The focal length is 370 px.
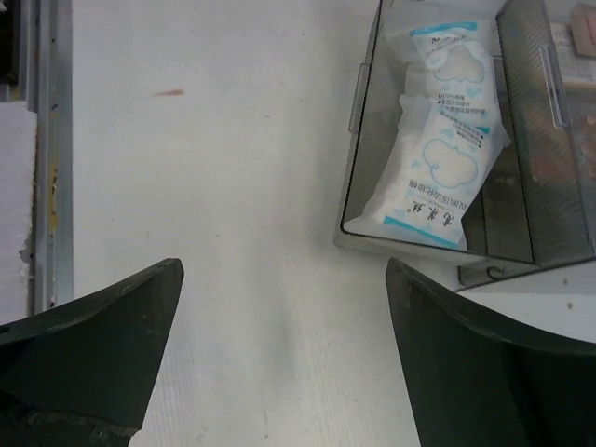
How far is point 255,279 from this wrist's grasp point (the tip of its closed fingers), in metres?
0.205

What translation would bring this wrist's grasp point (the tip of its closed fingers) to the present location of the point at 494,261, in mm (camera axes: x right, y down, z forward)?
(156, 8, 126)

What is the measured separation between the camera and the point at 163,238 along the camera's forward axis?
0.351 meters

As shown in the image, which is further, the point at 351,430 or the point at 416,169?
the point at 351,430

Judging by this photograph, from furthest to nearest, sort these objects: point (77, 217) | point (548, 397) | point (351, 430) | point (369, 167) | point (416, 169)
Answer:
point (369, 167)
point (77, 217)
point (351, 430)
point (416, 169)
point (548, 397)

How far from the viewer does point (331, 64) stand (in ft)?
1.421

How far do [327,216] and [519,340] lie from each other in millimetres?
305

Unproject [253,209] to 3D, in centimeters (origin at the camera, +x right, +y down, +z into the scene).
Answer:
(-4.5, -2.0, 37.0)

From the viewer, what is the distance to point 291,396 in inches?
12.65

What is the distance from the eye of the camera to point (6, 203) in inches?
13.54

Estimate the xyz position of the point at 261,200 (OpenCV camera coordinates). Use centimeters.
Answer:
(-3.8, -2.9, 37.3)

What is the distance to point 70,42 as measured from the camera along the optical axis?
1.348 feet

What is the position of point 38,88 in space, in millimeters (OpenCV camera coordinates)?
(-283, -153, 393)

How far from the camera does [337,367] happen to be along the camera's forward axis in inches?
13.10

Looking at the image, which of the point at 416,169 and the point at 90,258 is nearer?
the point at 416,169

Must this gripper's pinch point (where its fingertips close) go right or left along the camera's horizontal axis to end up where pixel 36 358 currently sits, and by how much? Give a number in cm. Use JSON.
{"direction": "left", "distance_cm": 4.3}

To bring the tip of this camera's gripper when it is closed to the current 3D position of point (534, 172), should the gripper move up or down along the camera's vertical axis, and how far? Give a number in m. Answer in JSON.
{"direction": "up", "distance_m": 0.059}

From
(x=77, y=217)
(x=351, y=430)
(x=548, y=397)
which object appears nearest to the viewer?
(x=548, y=397)

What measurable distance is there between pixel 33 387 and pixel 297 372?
283mm

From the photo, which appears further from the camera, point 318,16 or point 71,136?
point 318,16

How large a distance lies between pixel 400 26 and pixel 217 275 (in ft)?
0.959

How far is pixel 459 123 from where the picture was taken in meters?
0.303

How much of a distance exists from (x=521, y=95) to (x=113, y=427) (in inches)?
13.45

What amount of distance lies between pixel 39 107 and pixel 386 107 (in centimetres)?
38.0

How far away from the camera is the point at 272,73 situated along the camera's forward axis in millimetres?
421

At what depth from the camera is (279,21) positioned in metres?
0.444

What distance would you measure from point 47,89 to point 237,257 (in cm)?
28.2
